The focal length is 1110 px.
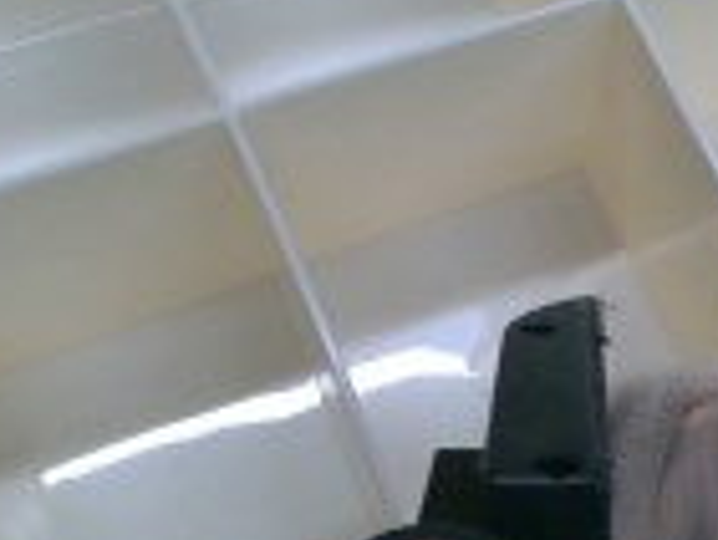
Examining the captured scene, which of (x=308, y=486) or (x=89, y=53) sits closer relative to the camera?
(x=308, y=486)

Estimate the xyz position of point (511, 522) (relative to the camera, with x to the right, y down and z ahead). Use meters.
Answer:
(0.011, 0.018, 0.077)

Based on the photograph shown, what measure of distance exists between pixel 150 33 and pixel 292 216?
56 millimetres

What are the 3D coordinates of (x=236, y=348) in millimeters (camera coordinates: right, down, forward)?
(-19, 13, 184)

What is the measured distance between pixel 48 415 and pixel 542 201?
0.286 ft

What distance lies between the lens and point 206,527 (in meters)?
0.172

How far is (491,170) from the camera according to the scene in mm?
184

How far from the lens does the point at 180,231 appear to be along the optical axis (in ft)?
0.547

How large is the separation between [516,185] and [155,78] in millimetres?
67

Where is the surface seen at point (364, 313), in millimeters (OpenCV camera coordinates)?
(2, 7, 185)

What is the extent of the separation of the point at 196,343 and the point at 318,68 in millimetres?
55

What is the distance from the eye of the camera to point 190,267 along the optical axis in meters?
0.176

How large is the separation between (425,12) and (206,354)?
76 mm

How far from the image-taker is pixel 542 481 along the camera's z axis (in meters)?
0.076

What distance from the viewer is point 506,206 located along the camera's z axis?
7.53 inches

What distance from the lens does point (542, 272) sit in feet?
0.611

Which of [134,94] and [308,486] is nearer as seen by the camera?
[308,486]

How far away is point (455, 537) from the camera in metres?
0.073

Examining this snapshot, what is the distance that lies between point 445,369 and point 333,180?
3.6cm

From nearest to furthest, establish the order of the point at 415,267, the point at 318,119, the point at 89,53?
the point at 318,119 < the point at 415,267 < the point at 89,53

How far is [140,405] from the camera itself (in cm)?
18.1

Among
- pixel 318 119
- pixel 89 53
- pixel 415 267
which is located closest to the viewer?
pixel 318 119
